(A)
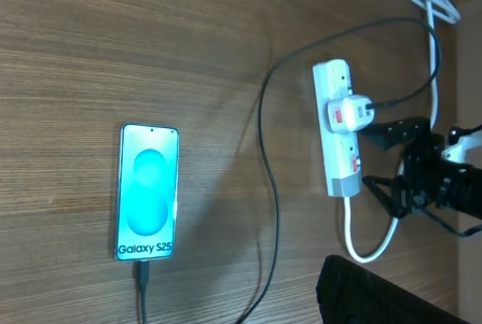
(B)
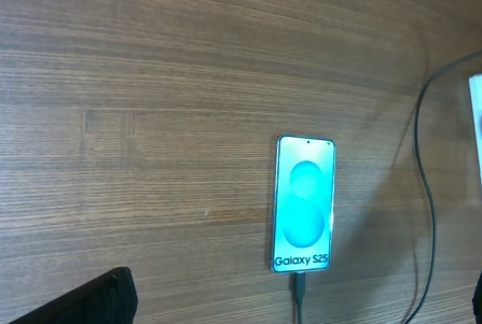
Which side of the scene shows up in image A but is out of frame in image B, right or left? right
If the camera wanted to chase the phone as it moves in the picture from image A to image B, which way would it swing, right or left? right
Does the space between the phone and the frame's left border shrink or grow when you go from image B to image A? shrink
